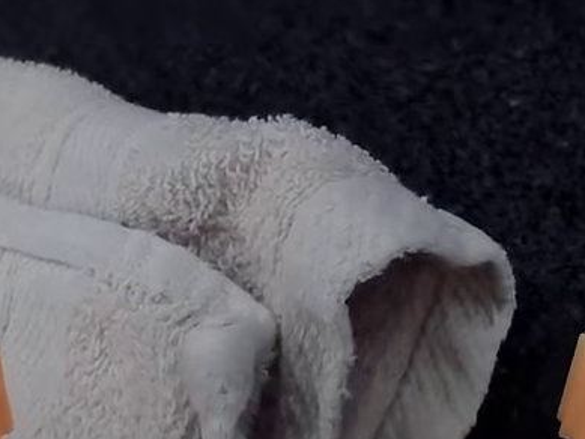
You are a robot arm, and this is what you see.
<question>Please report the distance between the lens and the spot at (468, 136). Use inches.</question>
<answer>Roughly 6 inches.</answer>
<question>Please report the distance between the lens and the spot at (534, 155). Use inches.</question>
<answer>Roughly 5 inches.</answer>
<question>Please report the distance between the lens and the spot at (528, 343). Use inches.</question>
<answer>Roughly 5 inches.</answer>
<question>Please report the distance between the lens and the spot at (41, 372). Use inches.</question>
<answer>Roughly 5 inches.</answer>
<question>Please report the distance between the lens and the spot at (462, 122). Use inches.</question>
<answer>Roughly 6 inches.</answer>
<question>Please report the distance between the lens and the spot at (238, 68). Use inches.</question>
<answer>Roughly 7 inches.</answer>
